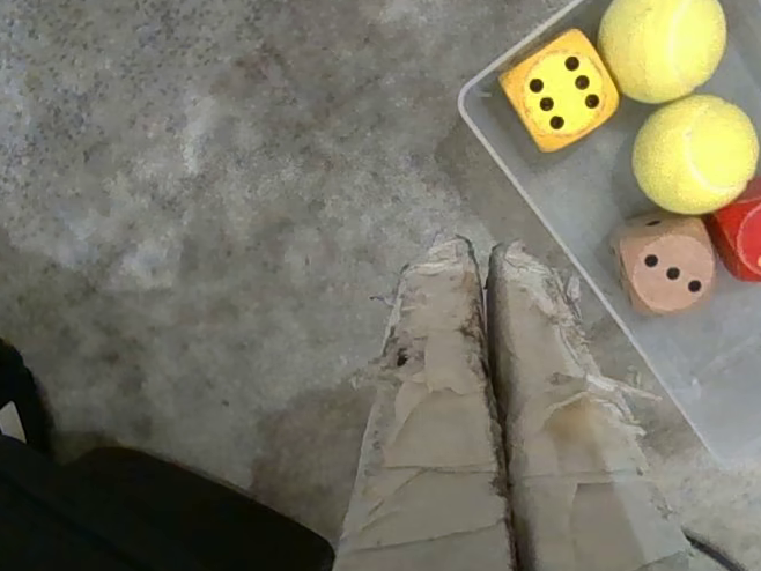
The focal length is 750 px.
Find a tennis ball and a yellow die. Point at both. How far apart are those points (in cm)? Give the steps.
Tennis ball: at (663, 28), depth ~ 35.8 cm
Yellow die: at (560, 86), depth ~ 38.0 cm
Gap across the image ~ 5.0 cm
Depth gap = 38.0 - 35.8 = 2.2 cm
Distance = sqrt(gap across the image**2 + depth gap**2) = sqrt(5.0**2 + 2.2**2) = 5.5 cm
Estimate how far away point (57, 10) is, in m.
0.434
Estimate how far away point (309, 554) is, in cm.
52.0
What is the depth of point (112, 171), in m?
0.464
